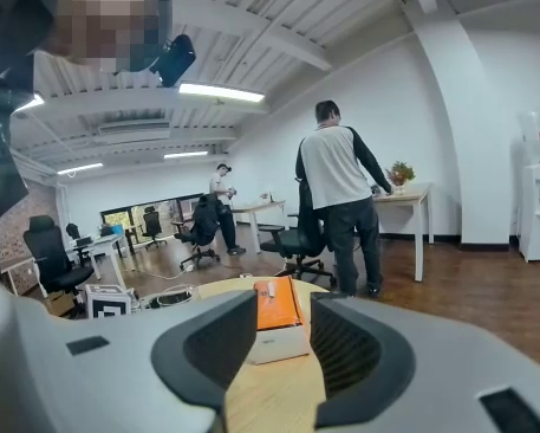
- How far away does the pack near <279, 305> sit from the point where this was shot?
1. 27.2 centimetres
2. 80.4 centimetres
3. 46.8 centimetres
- 1
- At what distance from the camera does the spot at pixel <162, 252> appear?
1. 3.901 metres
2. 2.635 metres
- 1
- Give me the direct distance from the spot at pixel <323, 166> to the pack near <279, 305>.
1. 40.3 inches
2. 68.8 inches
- 1
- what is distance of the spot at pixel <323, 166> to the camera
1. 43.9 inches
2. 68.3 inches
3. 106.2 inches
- 1
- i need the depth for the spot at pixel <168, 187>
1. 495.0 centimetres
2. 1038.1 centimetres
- 1
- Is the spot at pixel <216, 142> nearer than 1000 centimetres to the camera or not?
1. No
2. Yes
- 2
